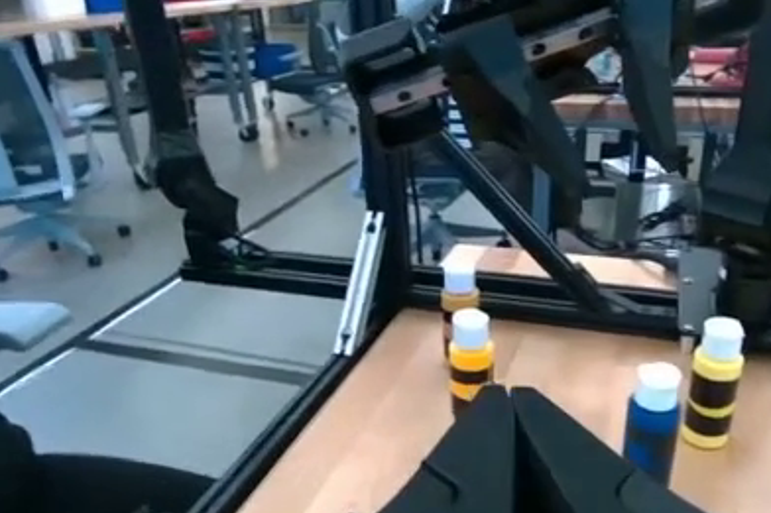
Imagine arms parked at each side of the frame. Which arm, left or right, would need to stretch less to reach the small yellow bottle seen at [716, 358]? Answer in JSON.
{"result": "right"}

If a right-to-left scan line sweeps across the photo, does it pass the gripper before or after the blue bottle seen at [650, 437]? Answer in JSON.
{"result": "after"}

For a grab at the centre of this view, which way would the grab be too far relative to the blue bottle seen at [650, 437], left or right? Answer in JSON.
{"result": "left"}

